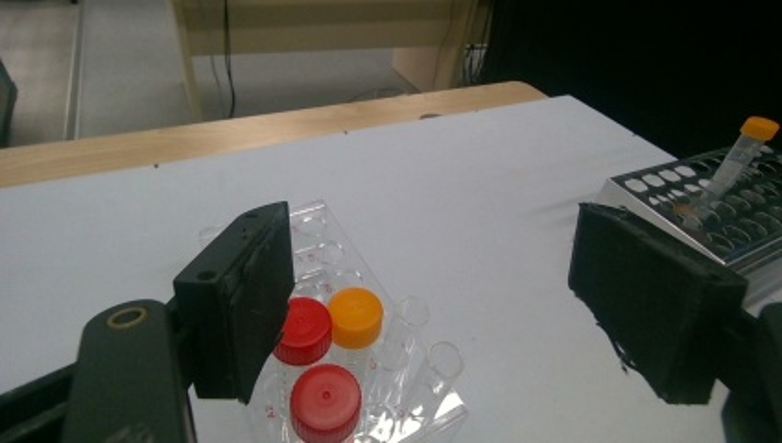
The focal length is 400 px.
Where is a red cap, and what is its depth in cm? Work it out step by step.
Position in the image: (327, 392)
Endpoints: (290, 403), (360, 403)
Apparent span = 360 - 290 = 70 px
Physical span: about 2.0 cm
Depth = focal length * physical span / apparent span = 400 * 2.0 / 70 = 11.4 cm
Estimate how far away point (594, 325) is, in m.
0.307
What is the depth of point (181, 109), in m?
1.738
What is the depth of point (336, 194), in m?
0.383
